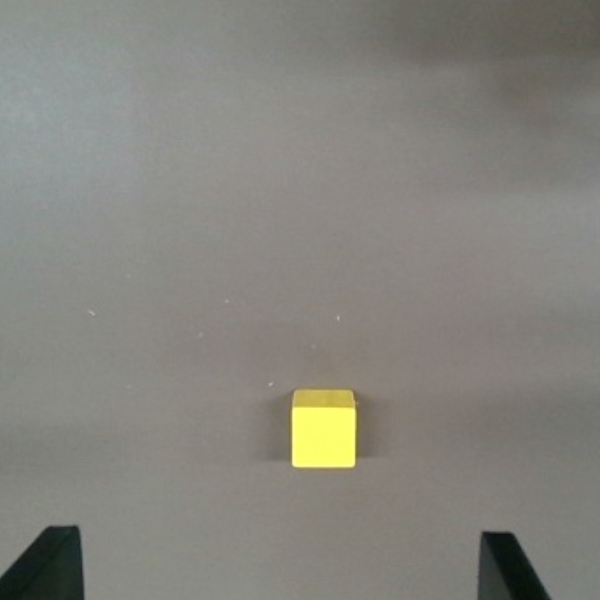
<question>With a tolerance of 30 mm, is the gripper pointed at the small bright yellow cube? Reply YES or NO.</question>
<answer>NO</answer>
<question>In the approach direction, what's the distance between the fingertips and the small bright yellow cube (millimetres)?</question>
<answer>350 mm</answer>
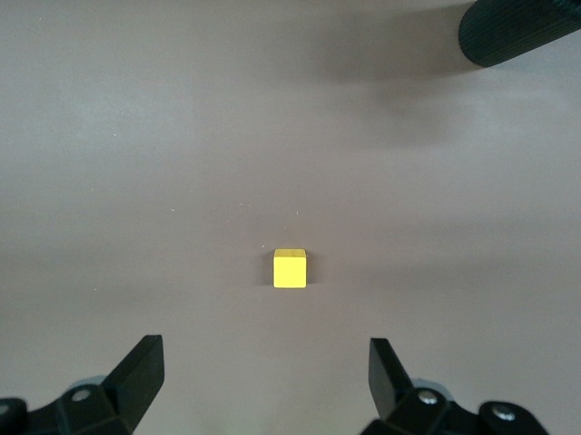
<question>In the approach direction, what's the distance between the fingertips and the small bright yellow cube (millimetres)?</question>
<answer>366 mm</answer>
